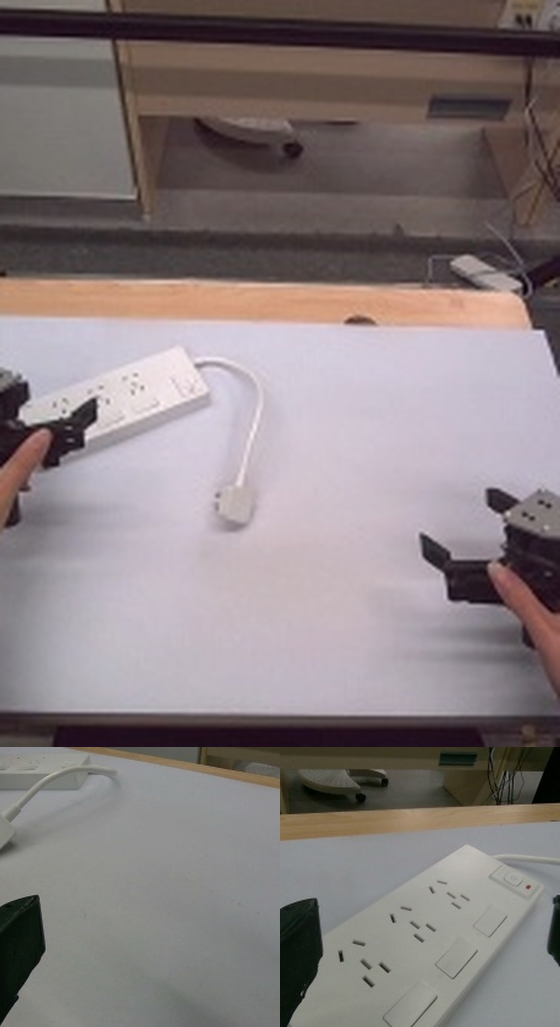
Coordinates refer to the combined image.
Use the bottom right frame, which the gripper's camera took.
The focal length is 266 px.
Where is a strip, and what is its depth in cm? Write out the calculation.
Location: (423, 944)
Endpoints: (359, 913), (463, 994)
Span in pixels = √((463 - 359)² + (994 - 913)²) = 132 px
Real span ≈ 8.5 cm
Distance from the camera = focal length × real span / span in pixels = 266 × 8.5 / 132 = 17.1 cm
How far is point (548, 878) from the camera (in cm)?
28.4
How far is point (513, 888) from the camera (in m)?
0.22
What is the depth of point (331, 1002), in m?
0.14
